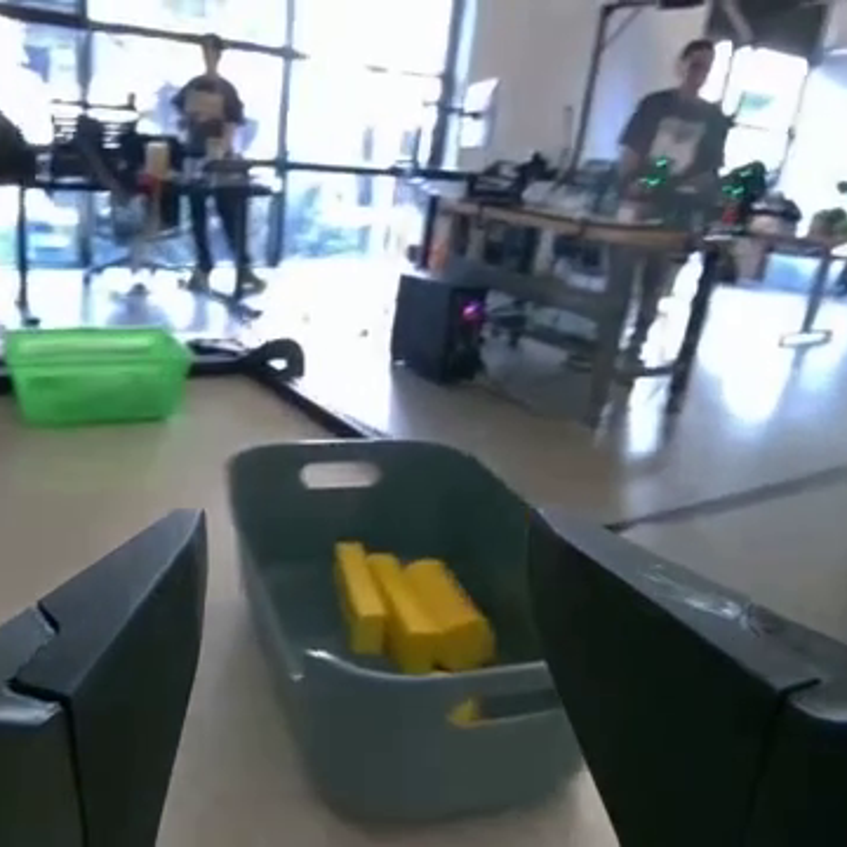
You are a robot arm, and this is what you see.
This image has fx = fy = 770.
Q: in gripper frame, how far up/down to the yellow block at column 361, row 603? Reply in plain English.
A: Move 17.7 cm down.
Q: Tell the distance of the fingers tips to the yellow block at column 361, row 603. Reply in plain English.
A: 30.4 cm in a straight line.
